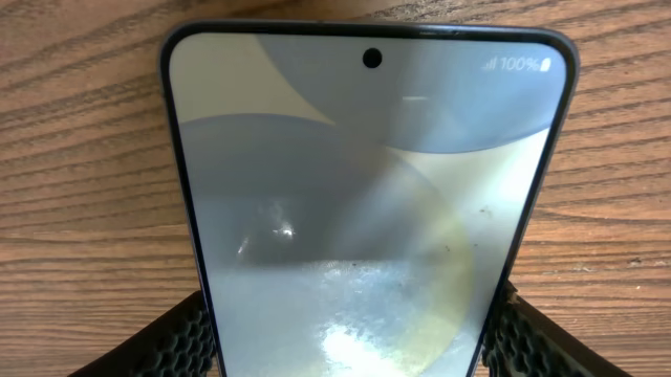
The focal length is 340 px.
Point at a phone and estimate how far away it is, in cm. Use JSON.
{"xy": [364, 132], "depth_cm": 6.5}
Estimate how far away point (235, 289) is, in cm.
8.3
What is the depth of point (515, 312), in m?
0.08
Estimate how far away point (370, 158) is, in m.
0.07
